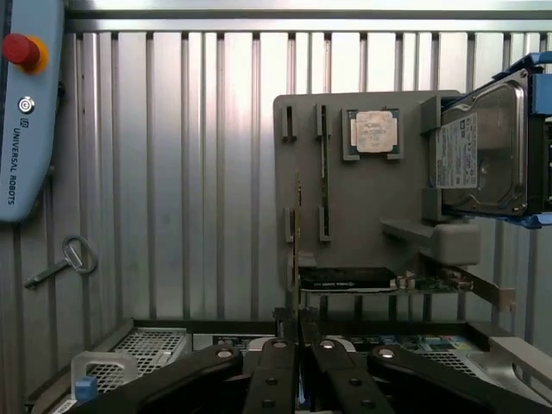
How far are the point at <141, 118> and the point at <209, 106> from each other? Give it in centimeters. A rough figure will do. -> 8 cm or so.
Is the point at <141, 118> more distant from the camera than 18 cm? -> Yes
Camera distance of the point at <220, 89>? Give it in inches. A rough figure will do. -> The depth is 15 in.
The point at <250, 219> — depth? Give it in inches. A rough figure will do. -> 15 in.
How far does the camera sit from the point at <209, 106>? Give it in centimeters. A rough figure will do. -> 38 cm from the camera.
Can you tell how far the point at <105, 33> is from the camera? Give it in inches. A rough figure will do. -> Looks like 15 in.
